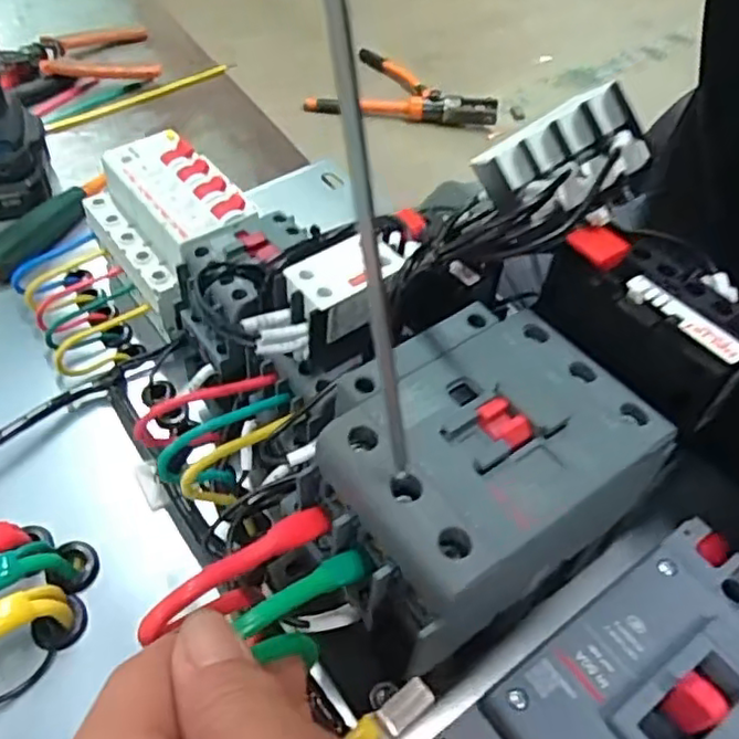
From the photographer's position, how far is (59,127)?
1.664 ft

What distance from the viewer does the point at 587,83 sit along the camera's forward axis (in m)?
1.785

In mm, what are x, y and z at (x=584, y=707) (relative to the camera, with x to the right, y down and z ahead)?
(61, 96, 211)

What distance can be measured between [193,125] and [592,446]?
1.403 feet

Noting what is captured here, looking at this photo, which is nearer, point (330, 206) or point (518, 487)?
point (518, 487)

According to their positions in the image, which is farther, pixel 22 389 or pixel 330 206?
pixel 330 206

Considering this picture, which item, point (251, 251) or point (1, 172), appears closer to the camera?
point (251, 251)

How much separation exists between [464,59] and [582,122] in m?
1.874

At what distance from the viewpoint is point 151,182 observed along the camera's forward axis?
34.9 centimetres

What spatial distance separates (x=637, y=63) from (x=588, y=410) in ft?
6.250

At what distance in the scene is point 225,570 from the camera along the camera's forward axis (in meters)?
0.207

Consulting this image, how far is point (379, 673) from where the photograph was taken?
0.864 feet

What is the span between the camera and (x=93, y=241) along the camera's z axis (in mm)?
384

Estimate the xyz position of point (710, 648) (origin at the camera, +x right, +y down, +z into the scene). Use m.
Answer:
(0.099, 0.082, 0.219)

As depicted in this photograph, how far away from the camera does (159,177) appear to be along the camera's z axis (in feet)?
1.154

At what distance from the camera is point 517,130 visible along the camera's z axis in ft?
5.273

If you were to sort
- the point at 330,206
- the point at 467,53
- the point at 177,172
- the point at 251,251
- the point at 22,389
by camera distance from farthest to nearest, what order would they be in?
1. the point at 467,53
2. the point at 330,206
3. the point at 22,389
4. the point at 177,172
5. the point at 251,251

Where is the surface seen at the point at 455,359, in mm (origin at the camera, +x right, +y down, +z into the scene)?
(27, -4, 232)

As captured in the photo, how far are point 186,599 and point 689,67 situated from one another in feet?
6.746

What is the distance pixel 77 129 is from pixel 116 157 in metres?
0.190

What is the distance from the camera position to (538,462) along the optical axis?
8.30 inches

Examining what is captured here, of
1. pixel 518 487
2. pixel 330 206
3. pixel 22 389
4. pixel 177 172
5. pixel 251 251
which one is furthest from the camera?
pixel 330 206

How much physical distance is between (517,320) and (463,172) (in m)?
1.395
